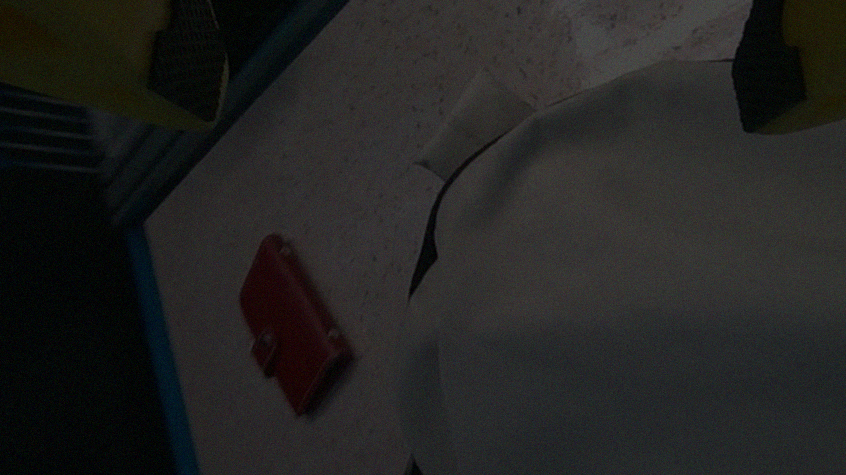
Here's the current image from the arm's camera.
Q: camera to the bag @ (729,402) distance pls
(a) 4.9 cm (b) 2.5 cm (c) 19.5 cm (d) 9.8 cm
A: c
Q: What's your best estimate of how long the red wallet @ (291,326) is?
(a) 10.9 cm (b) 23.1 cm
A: a
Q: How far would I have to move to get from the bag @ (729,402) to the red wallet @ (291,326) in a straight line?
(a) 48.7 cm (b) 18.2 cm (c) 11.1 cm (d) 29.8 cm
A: d
